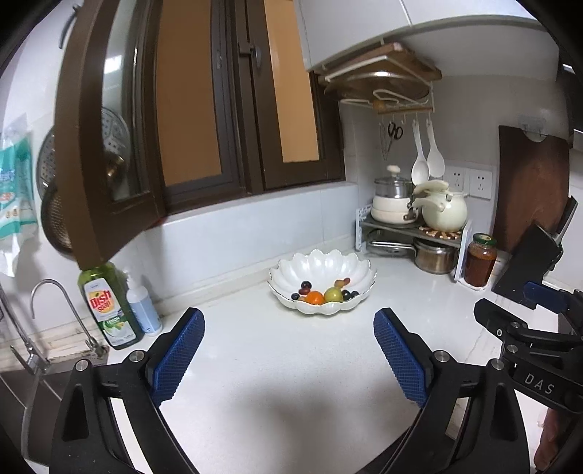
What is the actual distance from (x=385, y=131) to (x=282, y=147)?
1.243 ft

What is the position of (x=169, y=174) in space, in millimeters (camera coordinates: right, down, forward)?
(-381, -233, 614)

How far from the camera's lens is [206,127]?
629 millimetres

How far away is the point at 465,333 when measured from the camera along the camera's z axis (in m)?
0.360

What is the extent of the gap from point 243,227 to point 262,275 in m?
0.162

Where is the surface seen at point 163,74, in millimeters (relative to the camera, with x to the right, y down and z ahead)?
(-413, -569, 485)

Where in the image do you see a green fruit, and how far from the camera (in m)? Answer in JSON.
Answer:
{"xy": [333, 294], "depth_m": 0.514}

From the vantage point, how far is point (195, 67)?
1.738 ft

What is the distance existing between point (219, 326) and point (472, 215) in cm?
85.4

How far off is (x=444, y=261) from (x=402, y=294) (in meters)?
0.198

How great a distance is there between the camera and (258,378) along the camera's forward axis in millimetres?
362

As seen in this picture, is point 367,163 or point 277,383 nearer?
point 277,383

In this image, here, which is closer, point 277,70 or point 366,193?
point 277,70

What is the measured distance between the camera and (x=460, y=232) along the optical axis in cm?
55.2

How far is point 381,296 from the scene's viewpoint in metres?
0.555

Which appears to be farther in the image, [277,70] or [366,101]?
[277,70]

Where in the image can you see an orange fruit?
(314, 298)

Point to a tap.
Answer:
(76, 313)

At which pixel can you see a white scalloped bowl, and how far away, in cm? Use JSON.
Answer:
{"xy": [350, 264], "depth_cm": 65.2}

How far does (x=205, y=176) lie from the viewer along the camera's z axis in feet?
2.208

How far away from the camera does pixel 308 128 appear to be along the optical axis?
0.760 metres
